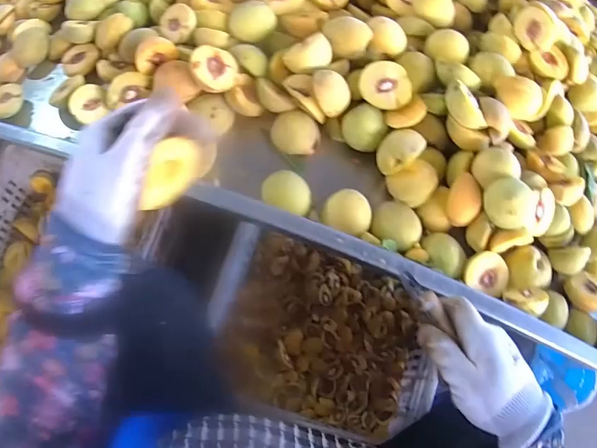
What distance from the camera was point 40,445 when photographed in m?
0.26

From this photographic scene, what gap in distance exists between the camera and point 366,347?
715 millimetres

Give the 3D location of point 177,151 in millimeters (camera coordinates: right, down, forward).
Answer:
(-85, -54, 305)

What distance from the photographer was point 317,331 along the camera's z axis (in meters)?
0.71

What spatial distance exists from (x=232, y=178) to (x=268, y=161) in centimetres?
5.1

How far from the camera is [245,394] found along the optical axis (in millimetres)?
603

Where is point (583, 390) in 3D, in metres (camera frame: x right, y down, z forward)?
(0.513, 0.258, 0.609)

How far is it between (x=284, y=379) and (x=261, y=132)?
370 millimetres

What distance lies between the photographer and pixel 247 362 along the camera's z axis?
65.2 centimetres

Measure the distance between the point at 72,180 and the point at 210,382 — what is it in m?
0.31

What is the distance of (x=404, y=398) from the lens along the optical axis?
0.65 m

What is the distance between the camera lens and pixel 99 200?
0.810ft

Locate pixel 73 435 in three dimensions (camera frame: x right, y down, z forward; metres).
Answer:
(-0.175, 0.160, 0.279)

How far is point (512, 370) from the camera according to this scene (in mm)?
308

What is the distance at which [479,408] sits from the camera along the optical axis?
11.87 inches
